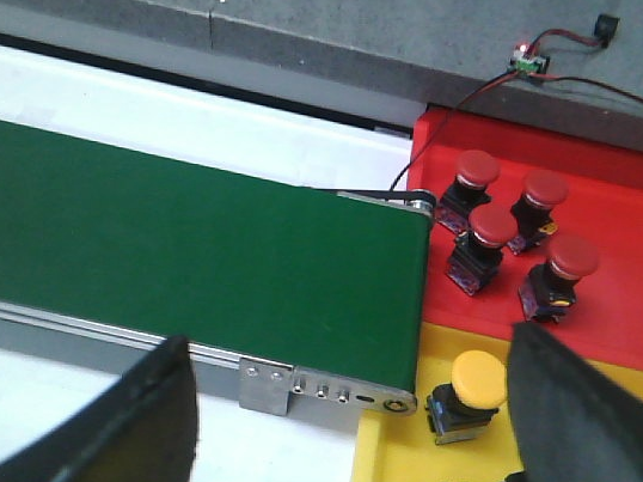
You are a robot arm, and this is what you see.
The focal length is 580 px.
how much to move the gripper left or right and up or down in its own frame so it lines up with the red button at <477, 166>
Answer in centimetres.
right 10.9 centimetres and down 6.3 centimetres
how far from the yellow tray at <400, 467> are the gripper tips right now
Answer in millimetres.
317 millimetres
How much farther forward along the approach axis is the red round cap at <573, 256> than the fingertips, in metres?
0.304 metres
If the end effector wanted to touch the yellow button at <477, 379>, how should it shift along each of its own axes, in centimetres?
right 8.0 centimetres, down 15.3 centimetres and forward 20.6 centimetres
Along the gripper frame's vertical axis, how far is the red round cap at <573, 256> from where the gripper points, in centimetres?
down 11.4 centimetres
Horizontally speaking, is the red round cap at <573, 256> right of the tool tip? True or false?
true
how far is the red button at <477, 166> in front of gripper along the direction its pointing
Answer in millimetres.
372 millimetres
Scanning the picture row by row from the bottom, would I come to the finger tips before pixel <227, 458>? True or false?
false
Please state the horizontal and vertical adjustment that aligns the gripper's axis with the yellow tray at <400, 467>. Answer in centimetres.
right 3.5 centimetres and down 23.0 centimetres
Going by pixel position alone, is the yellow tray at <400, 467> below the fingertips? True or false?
true
